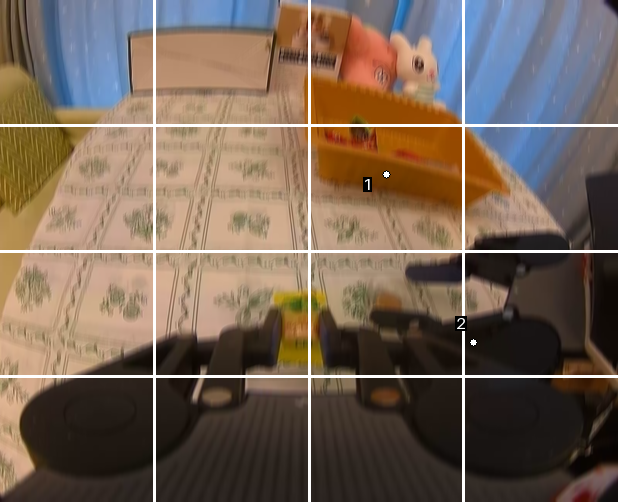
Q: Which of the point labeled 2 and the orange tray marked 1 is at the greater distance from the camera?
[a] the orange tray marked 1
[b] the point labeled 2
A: a
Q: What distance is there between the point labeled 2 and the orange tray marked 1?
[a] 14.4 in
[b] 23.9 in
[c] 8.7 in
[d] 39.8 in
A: c
